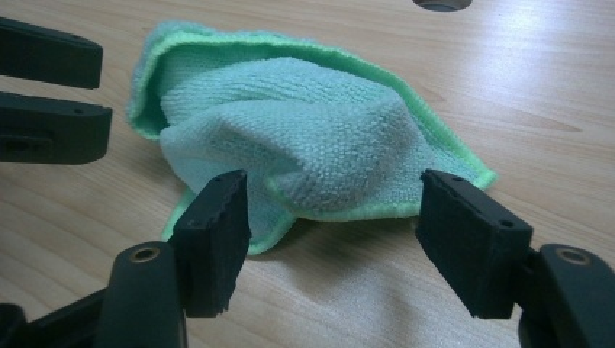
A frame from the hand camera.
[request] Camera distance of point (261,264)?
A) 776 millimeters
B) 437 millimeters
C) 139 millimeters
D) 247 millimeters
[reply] C
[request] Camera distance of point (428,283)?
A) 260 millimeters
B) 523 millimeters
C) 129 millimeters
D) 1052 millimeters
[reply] C
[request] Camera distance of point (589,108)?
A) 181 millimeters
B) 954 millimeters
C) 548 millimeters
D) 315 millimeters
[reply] A
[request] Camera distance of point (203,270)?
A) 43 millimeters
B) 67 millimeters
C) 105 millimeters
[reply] B
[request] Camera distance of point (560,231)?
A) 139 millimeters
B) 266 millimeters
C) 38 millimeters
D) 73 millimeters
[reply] A
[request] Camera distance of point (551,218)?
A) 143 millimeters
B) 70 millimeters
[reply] A
